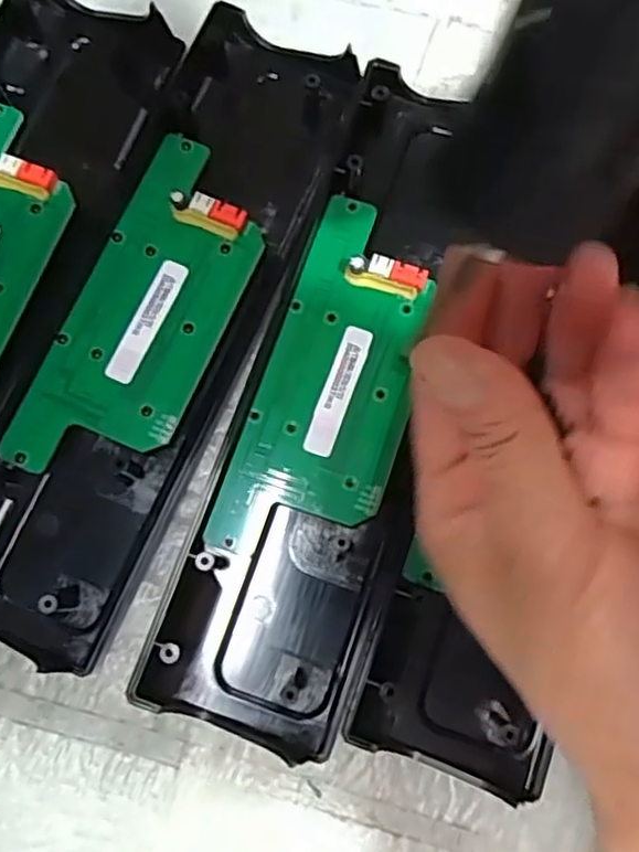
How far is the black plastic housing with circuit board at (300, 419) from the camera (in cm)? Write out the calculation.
Opposite edges: (455, 105), (216, 725)
Real span ≈ 24.0 cm
Span in pixels = √((455 - 216)² + (725 - 105)²) = 664 px
Focal length ≈ 710 px
Distance from the camera = focal length · real span / span in pixels = 710 · 24.0 / 664 = 25.7 cm
